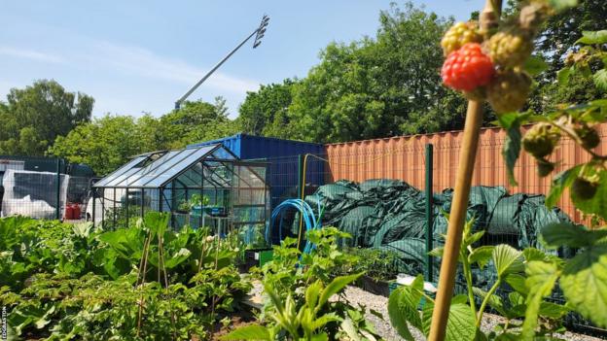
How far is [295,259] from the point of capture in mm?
2408

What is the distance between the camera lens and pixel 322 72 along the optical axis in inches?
965

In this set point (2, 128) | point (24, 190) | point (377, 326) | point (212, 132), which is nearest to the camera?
point (377, 326)

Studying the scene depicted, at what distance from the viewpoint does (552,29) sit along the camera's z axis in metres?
19.5

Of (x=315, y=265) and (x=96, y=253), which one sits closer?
(x=315, y=265)

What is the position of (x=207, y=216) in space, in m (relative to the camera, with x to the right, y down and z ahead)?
(-1.92, 0.92, 8.69)

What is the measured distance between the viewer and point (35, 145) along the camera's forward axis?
1726 inches

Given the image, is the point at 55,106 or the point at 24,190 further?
the point at 55,106

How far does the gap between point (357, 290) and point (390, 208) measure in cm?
182

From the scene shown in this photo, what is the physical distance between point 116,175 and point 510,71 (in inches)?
442

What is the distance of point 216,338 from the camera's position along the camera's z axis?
2.88 meters

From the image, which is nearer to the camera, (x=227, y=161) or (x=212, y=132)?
(x=227, y=161)

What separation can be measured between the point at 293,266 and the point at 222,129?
30780 millimetres

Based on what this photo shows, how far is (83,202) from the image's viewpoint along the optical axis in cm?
1864

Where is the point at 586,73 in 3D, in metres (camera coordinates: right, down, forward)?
(0.88, -0.30, 1.35)

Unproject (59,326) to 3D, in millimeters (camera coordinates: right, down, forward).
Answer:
(-1459, 938, 2592)

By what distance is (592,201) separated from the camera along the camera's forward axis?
0.79m

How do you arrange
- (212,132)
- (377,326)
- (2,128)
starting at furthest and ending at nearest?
(2,128)
(212,132)
(377,326)

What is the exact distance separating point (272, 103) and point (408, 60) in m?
19.4

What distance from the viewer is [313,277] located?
2.25 metres

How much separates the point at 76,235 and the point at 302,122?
65.8 ft

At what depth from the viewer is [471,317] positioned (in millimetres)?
1062

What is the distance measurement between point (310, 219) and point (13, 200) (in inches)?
440
